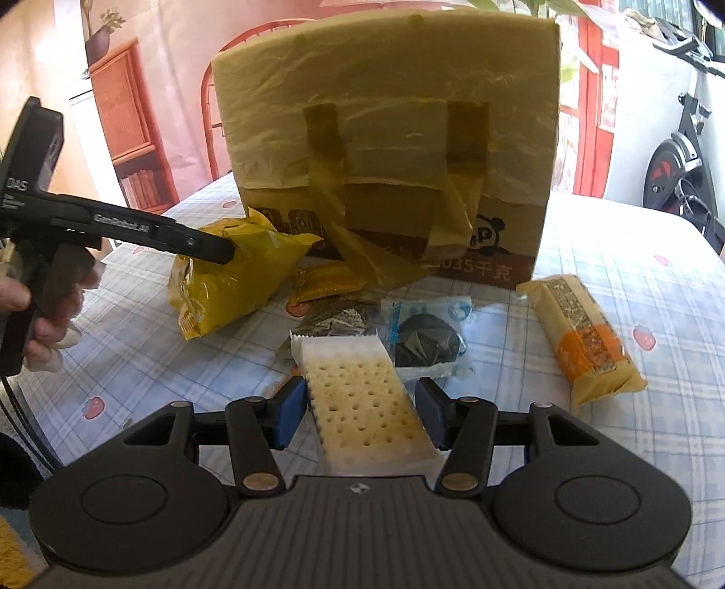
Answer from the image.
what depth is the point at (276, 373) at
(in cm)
About 22.7 centimeters from the camera.
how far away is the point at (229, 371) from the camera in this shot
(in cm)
Somewhere near 23.3 centimeters.
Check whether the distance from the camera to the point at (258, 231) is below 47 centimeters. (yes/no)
Yes
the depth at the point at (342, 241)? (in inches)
Around 9.8 inches.
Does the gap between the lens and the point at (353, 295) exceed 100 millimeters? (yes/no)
Yes
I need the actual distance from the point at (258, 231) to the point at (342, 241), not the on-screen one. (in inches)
approx 2.5 inches
